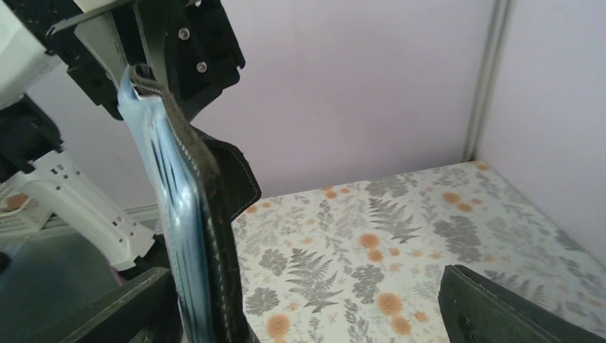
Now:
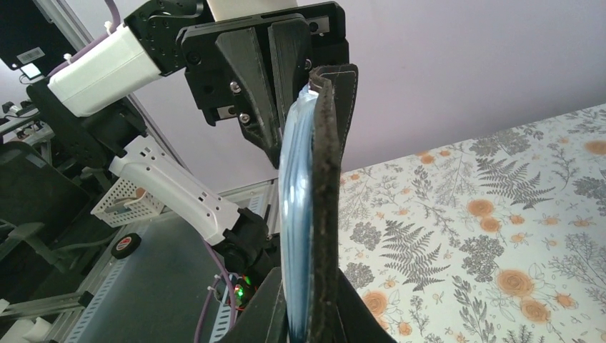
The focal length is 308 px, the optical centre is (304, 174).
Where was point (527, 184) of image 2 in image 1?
[404, 222]
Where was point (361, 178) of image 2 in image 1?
[273, 206]
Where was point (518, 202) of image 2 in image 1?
[396, 237]
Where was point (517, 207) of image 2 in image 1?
[395, 241]
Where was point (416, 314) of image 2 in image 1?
[314, 334]
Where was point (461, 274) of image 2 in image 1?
[351, 297]
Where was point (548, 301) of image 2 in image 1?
[410, 318]
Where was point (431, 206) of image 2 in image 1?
[332, 237]
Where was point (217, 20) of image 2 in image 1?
moved
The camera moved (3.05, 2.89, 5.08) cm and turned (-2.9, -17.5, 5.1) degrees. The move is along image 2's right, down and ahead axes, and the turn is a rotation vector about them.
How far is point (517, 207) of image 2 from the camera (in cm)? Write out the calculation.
Match in image 1: (395, 241)
Lens distortion: small
Corrected for the turn = (395, 241) rotated by (2.9, 17.5, -5.1) degrees = (516, 220)
Shift in y = 220 - 207 = 13 px
Pixels from centre = 220 - 174 = 46 px
Depth = (focal length * move down - pixels from centre * move ahead) / shift = (308 * 2.89 - 46 * 5.08) / 13 = (890.12 - 233.68) / 13 = 656.44 / 13 = 50.5 cm
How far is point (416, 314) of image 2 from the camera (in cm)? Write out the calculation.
Match in image 1: (314, 334)
Lens distortion: small
Corrected for the turn = (314, 334) rotated by (2.9, 17.5, -5.1) degrees = (425, 318)
Shift in x = 425 - 416 = 9 px, too small to triangulate
Estimated depth ~ 43.3 cm
